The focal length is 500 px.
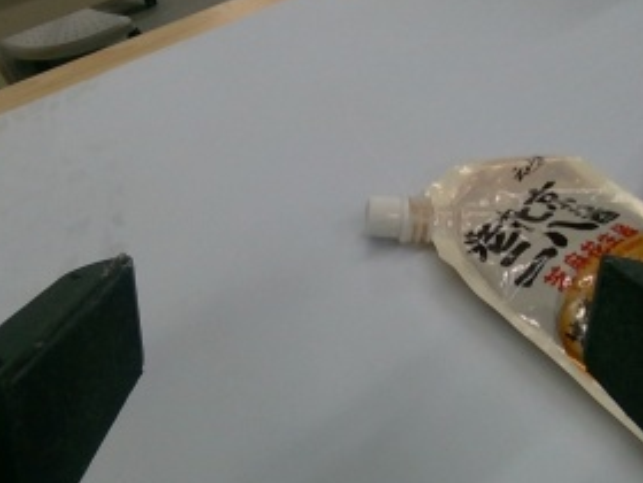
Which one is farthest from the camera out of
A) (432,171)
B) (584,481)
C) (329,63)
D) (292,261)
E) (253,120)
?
(329,63)

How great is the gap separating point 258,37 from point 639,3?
0.848 feet

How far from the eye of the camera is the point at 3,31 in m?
1.170

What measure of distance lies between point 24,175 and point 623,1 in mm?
398

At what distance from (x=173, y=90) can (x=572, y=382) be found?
0.285m

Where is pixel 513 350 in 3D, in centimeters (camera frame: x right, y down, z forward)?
(6.8, 3.9, 17.9)

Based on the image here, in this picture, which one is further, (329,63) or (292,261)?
(329,63)

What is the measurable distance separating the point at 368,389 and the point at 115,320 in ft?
0.368

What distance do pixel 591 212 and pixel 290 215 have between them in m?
0.129

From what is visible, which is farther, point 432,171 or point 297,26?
point 297,26

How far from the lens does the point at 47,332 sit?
2.64 inches

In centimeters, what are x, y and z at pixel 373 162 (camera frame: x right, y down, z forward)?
(2.6, -4.1, 25.7)

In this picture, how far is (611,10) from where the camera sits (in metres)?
0.332

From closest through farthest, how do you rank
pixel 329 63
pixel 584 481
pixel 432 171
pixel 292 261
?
pixel 584 481
pixel 292 261
pixel 432 171
pixel 329 63

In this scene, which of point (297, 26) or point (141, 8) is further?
point (141, 8)

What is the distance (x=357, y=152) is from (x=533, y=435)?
15.8 centimetres

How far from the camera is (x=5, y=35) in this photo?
1178mm

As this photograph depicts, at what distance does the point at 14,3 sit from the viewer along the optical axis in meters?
1.151

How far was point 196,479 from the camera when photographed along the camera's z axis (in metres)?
0.160

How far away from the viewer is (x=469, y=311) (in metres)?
0.192

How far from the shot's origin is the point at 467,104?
281mm

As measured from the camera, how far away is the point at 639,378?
81mm

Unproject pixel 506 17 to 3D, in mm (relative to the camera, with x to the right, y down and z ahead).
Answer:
(126, -153, 344)
